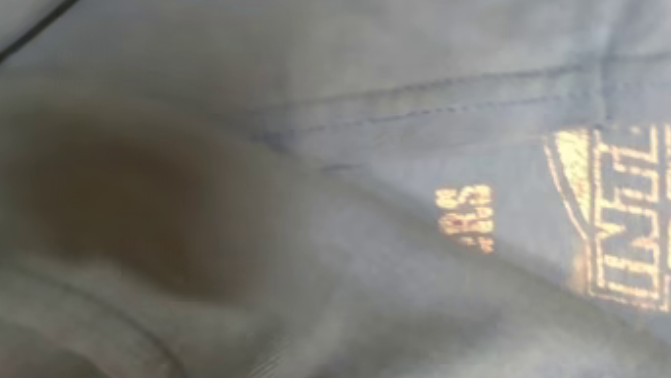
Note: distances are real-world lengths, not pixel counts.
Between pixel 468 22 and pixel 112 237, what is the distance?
3.54 inches

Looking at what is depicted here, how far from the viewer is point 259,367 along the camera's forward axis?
13.7cm

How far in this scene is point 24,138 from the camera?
0.127m

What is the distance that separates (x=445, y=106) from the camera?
145 mm

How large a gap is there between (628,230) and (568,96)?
0.034 metres

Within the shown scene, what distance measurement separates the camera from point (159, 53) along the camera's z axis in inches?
5.35

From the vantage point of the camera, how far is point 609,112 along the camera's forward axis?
15.0cm

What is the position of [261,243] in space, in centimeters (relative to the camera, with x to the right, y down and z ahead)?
(-1.6, 1.2, 13.6)

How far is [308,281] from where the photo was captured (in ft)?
0.451

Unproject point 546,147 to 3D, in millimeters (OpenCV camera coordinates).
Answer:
(46, -9, 149)

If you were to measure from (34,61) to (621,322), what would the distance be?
5.71 inches

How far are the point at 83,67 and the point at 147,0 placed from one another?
0.020 m

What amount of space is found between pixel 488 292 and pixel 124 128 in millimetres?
87

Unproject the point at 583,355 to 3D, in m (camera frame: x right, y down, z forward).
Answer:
(0.055, 0.038, 0.150)

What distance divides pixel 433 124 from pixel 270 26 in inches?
1.64

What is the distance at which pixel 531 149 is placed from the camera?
0.489 feet

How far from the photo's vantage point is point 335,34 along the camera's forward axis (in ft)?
0.461

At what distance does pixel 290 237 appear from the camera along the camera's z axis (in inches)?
5.39
